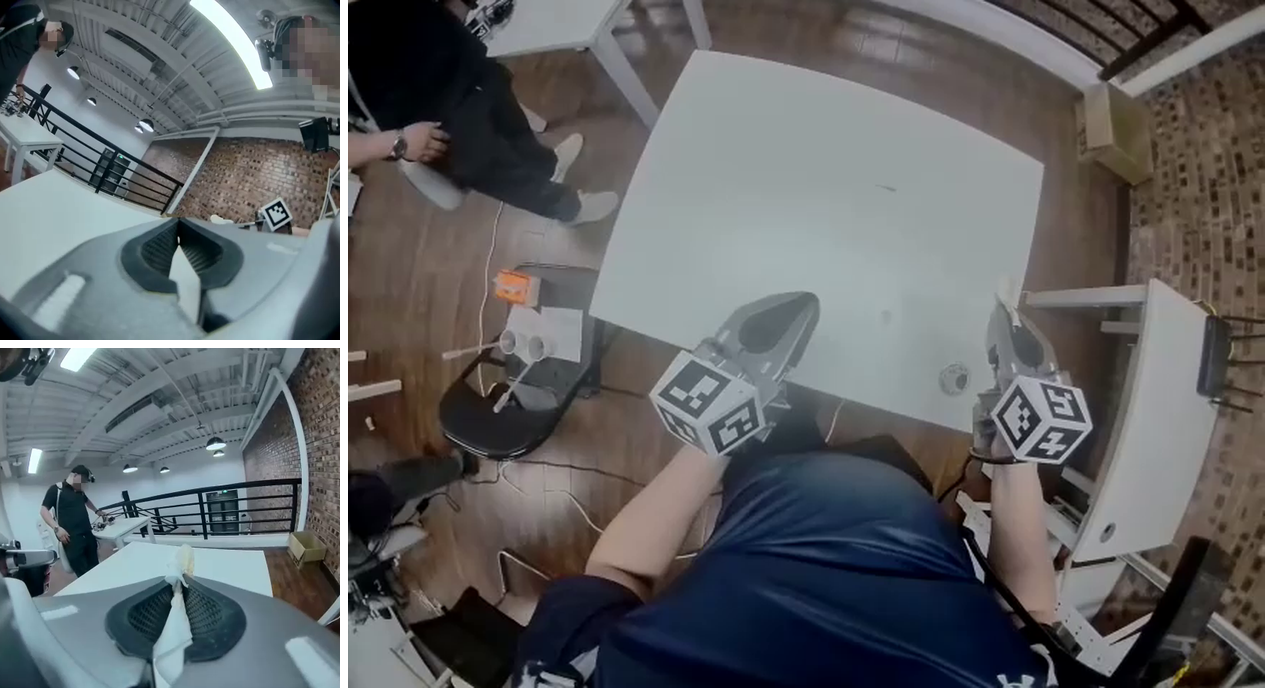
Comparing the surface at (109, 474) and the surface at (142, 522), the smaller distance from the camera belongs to the surface at (142, 522).
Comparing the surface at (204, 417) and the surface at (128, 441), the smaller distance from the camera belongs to the surface at (204, 417).
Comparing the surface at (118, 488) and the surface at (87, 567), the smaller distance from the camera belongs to the surface at (87, 567).
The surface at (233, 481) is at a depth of 14 ft.
